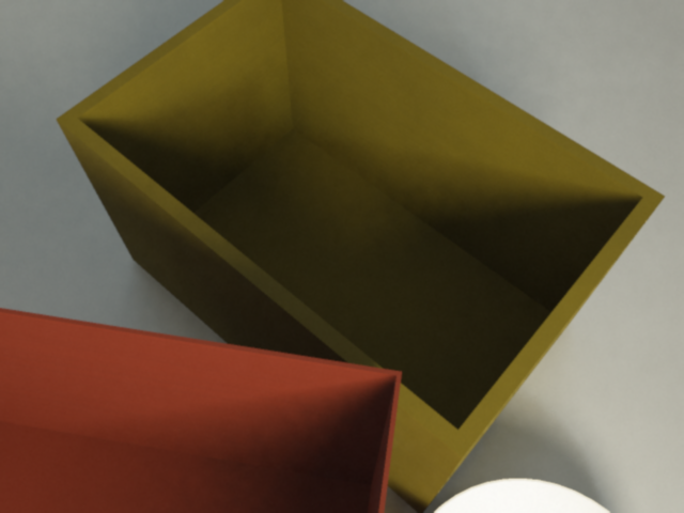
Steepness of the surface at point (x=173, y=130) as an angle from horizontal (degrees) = 90 degrees
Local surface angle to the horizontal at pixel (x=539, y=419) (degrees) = 0 degrees
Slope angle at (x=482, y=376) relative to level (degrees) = 0 degrees
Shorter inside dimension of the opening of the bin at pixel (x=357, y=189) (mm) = 146 millimeters
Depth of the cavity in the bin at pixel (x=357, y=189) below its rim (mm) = 138 millimeters
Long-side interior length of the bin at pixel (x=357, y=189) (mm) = 237 millimeters
